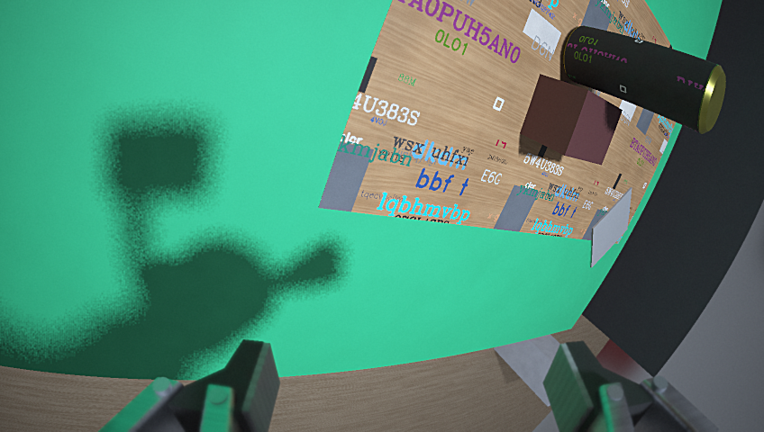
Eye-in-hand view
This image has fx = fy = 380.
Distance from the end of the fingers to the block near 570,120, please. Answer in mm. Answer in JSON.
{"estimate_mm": 236}
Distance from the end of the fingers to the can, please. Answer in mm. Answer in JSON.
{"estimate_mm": 256}
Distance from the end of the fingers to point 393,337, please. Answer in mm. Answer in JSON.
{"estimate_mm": 270}
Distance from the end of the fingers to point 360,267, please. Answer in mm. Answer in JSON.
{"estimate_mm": 194}
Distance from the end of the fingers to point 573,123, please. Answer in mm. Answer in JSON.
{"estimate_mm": 234}
